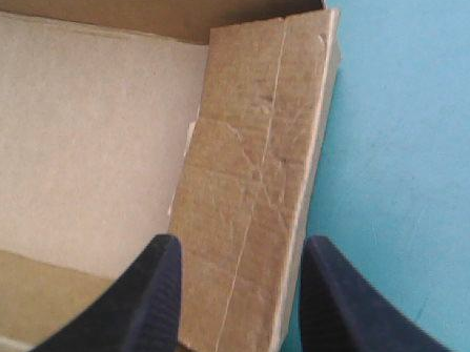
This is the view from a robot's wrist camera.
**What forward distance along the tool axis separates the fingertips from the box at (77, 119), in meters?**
0.248 meters

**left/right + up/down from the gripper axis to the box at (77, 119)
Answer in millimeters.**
left 114 millimeters, down 47 millimeters

